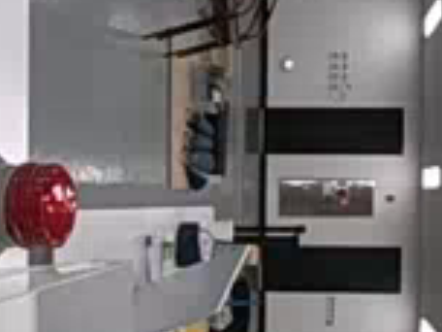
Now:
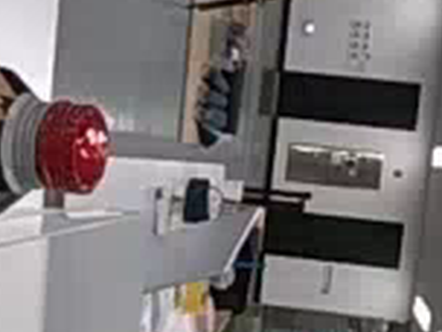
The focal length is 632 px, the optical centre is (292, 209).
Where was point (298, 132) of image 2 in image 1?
[286, 167]
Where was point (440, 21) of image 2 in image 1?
[416, 46]
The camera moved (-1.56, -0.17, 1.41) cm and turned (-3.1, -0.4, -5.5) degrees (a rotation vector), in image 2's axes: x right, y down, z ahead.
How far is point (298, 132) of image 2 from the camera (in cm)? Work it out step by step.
Same point in image 1: (286, 167)
Lens distortion: small
Without the rotation = (286, 167) rotated by (3.1, 0.4, 5.5) degrees = (296, 132)
Shift in x = 296 − 298 = -2 px, too small to triangulate
Depth by eye ≈ 743.0 cm
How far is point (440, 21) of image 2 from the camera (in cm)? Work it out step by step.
Same point in image 1: (416, 46)
Lens distortion: small
Without the rotation = (416, 46) rotated by (3.1, 0.4, 5.5) degrees = (439, 22)
Shift in x = 439 − 440 = -1 px, too small to triangulate
Depth by eye ≈ 787.3 cm
